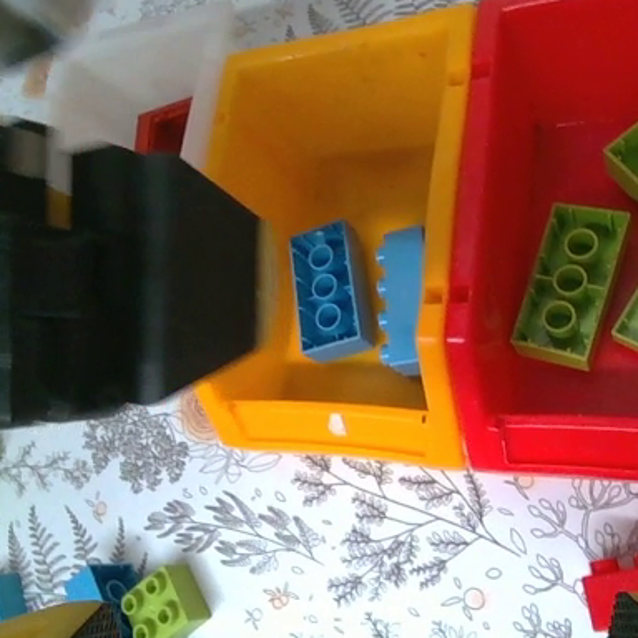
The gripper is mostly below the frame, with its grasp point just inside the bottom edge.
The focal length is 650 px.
Input: Distance the end effector must still advance to draw even with the yellow-orange container seen at 339,127 in centimeters?
Output: approximately 27.8 centimeters
Input: The yellow-orange container seen at 339,127 is the target. How far do I shift sideways and vertically to align in centimeters?
Output: left 0.8 centimeters, then up 4.9 centimeters
